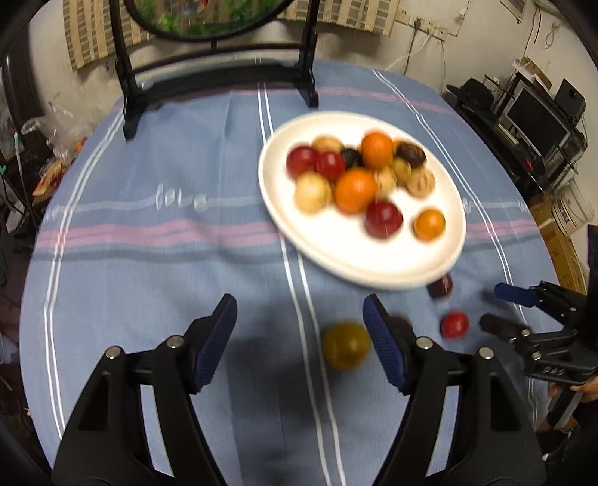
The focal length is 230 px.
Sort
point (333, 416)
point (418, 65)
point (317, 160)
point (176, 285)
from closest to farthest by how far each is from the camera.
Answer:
point (333, 416) → point (176, 285) → point (317, 160) → point (418, 65)

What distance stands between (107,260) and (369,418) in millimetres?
298

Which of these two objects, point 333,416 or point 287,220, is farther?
point 287,220

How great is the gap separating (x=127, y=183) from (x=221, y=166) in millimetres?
136

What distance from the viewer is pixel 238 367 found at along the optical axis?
16.0cm

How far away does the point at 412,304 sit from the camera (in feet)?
0.671

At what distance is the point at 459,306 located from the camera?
0.671 feet

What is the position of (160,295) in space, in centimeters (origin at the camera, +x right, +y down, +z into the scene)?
(-12.6, 5.3, 17.8)

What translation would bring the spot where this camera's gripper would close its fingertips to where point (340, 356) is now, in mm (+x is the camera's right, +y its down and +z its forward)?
(31, 53, 21)

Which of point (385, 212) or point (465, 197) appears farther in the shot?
point (465, 197)

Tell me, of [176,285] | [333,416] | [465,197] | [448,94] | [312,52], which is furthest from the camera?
[448,94]

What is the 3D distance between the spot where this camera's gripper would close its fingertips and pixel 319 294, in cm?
7.6

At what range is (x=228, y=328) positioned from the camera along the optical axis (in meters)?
0.099

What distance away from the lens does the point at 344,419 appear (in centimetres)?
14.4

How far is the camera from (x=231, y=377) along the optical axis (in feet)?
0.504

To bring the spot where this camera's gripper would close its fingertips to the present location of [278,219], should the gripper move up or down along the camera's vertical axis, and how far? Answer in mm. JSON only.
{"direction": "up", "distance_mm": 50}

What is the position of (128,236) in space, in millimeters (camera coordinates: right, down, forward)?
(-185, -1, 200)

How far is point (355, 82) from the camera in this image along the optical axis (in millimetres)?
424

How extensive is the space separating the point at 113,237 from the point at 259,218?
6.78 inches

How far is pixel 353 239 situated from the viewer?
8.95 inches

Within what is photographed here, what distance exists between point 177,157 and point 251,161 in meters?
0.105

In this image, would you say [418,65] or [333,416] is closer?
[333,416]

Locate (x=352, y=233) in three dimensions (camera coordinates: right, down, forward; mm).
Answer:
(54, -4, 231)

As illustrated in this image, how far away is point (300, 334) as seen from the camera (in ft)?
0.598

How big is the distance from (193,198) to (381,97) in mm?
420

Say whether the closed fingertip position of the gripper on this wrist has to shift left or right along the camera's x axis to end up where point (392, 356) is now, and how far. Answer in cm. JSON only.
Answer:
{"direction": "right", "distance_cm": 3.6}

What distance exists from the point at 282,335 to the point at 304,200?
123 millimetres
